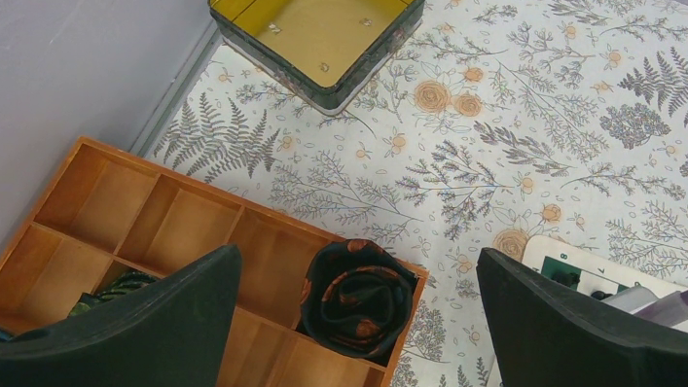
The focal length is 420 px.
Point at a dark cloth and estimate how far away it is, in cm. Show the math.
Location: (357, 291)
Endpoints: (307, 273), (407, 323)
Size in pixels = √((407 − 307)² + (323 − 273)²) = 112 px
Physical size ≈ 8.8 cm
Depth = focal length × physical size ÷ size in pixels = 420 × 8.8 ÷ 112 = 33.0 cm
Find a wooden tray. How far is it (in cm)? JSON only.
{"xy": [111, 194], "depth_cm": 41.1}
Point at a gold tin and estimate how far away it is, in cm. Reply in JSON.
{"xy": [317, 19], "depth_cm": 48.1}
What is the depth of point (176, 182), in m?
0.390
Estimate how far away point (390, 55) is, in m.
0.466
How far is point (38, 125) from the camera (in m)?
0.356
